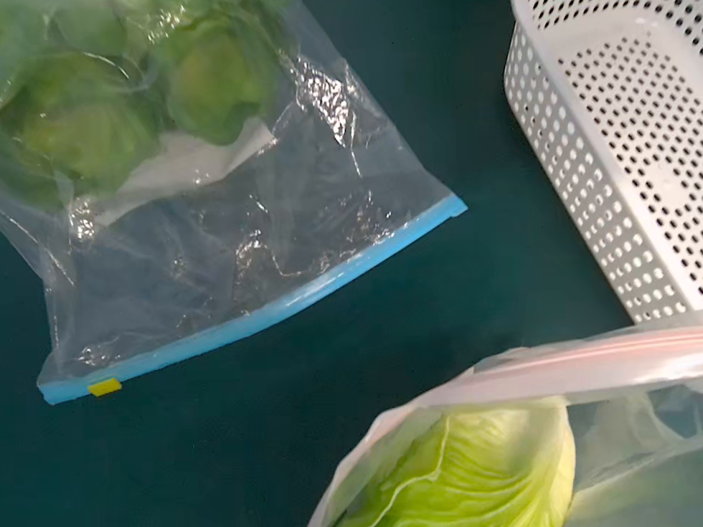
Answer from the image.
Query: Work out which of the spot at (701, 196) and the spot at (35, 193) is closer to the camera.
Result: spot at (35, 193)
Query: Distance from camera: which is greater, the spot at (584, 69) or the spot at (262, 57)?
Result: spot at (584, 69)
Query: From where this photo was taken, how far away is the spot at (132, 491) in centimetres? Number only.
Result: 27.8
